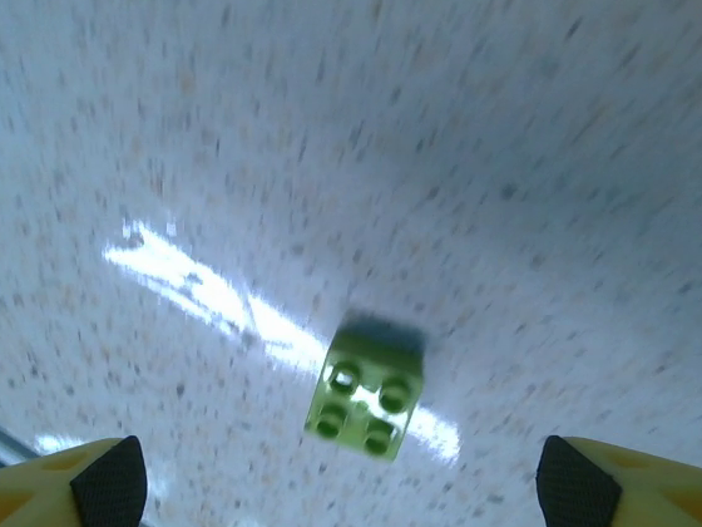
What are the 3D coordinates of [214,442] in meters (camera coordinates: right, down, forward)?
(-0.053, 0.070, 0.187)

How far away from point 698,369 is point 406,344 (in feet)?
0.306

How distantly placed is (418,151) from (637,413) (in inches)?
4.47

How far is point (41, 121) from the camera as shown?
16.9 cm

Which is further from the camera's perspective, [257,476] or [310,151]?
[257,476]

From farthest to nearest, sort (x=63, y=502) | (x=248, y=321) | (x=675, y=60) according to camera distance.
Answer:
(x=248, y=321) → (x=675, y=60) → (x=63, y=502)

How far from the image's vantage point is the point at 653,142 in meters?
0.147

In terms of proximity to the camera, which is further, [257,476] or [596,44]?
[257,476]

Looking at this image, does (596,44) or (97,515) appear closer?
(97,515)

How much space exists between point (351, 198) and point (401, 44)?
0.160ft

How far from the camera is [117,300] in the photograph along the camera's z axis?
0.588 ft

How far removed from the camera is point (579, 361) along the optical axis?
0.163 metres

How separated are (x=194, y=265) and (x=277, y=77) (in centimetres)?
7.0

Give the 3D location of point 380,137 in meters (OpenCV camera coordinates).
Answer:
(0.009, -0.040, 0.156)

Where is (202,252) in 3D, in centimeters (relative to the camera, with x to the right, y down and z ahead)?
(-5.2, -0.4, 17.1)

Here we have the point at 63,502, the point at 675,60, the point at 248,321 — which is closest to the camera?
the point at 63,502

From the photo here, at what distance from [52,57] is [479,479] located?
210 mm

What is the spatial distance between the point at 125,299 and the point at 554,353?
0.153 meters

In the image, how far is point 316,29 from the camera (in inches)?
5.98

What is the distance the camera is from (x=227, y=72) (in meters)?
0.158

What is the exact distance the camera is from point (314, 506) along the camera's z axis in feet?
0.614

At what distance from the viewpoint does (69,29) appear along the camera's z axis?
16.1cm

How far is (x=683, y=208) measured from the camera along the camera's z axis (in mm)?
150
